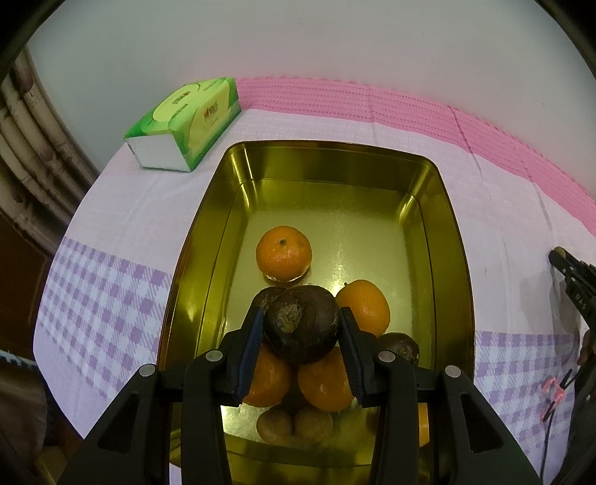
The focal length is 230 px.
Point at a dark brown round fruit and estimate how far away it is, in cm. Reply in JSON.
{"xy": [304, 327], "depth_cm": 10.1}
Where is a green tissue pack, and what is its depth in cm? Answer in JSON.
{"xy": [186, 123], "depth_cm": 20.0}
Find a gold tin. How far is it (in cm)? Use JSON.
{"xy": [209, 224], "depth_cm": 16.2}
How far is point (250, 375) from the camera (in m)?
0.079
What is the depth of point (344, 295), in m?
0.140
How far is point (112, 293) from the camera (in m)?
0.173
